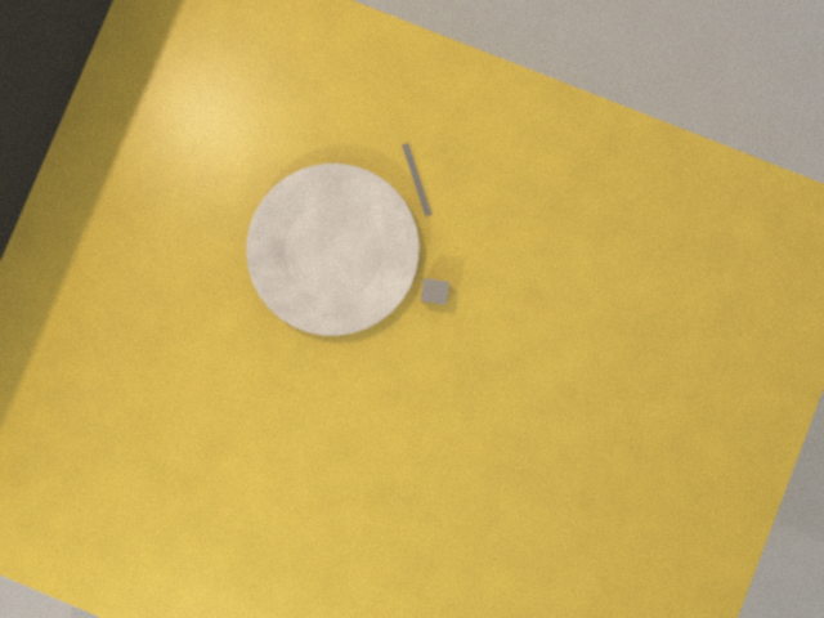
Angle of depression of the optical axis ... 87°
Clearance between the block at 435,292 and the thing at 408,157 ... 101 millimeters
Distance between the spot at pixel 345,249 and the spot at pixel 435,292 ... 159 millimeters
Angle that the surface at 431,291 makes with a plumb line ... 90°
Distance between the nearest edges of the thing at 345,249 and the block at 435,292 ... 15 millimeters
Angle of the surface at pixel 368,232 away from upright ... 90°
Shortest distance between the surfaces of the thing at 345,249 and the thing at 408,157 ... 26 millimeters
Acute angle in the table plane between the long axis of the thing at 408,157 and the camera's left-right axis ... 72°
